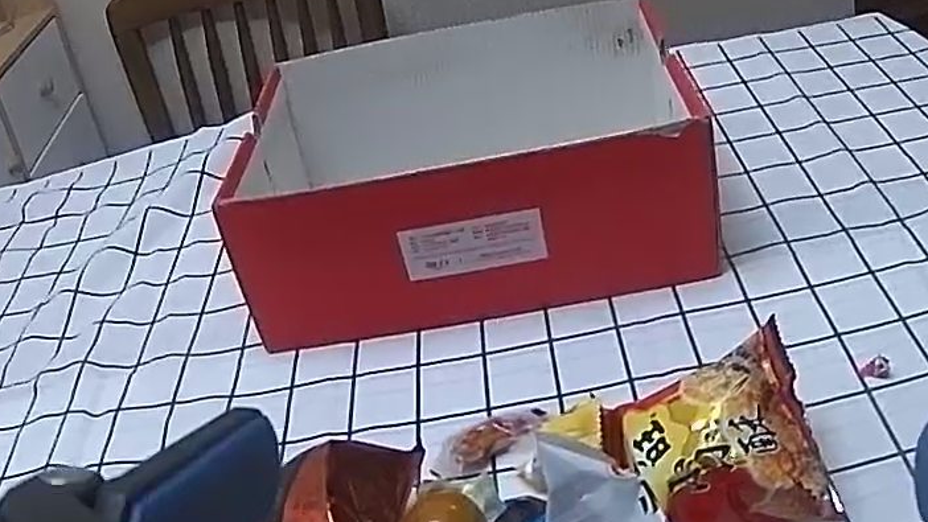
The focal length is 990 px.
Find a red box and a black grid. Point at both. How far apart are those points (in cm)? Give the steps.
Red box: pixel (516, 163), depth ≈ 51.5 cm
Black grid: pixel (904, 216), depth ≈ 60.4 cm
Gap in the image plane ≈ 23.9 cm
Depth gap = 60.4 − 51.5 = 8.9 cm
Straight-line distance = √(gap in the image plane² + depth gap²) = √(23.9² + 8.9²) = 25.5 cm
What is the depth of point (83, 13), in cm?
135.4
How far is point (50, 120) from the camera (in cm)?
124.1
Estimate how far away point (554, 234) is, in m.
0.544
